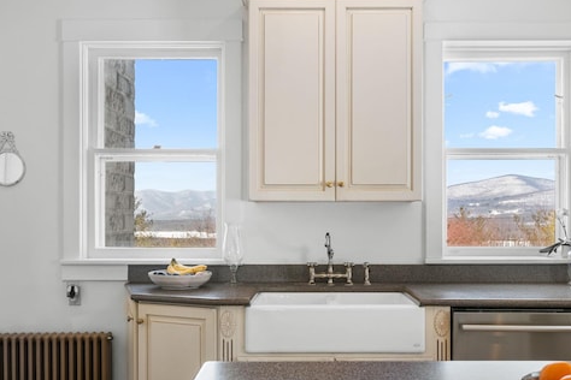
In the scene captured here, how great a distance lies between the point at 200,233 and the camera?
3269 mm

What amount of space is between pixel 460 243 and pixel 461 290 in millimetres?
550

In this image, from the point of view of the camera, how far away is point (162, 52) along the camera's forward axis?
10.8ft

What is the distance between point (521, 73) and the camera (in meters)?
3.23

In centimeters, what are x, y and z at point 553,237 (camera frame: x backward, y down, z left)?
(-317, 28, -159)

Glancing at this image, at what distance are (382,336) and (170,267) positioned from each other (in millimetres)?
1163

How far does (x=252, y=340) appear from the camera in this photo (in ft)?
8.11

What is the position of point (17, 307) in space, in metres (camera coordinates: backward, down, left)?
(-3.17, 0.68, 1.54)

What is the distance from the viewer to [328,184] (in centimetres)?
276

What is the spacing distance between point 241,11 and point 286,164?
3.30 ft

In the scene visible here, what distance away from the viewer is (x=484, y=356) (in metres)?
2.37

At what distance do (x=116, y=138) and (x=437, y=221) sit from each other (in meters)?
1.95

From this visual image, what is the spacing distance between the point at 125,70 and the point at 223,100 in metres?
0.64

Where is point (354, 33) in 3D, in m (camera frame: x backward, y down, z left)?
(-2.80, -0.80, -0.35)

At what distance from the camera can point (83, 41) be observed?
3.20 meters

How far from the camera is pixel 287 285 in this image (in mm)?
2944

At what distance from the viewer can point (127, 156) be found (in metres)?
3.27

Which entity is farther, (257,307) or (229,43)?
(229,43)

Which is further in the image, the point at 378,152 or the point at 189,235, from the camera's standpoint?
the point at 189,235

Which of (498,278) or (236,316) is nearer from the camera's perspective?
(236,316)

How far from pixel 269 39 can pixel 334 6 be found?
369 mm
